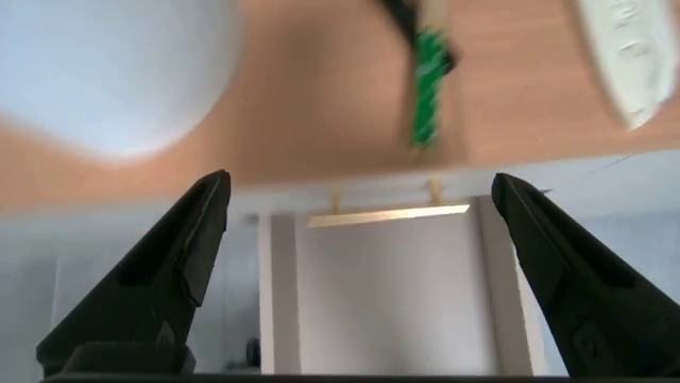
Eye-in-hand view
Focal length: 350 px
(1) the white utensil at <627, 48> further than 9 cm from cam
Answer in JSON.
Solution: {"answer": true}
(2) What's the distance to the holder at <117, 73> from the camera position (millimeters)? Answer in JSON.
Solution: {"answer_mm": 175}
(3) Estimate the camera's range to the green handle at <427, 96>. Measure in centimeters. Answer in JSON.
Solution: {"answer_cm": 20.5}
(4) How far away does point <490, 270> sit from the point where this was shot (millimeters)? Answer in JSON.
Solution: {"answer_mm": 549}
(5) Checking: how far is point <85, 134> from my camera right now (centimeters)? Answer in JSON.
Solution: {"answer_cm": 19.4}
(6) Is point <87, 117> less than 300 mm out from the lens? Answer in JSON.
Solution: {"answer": true}
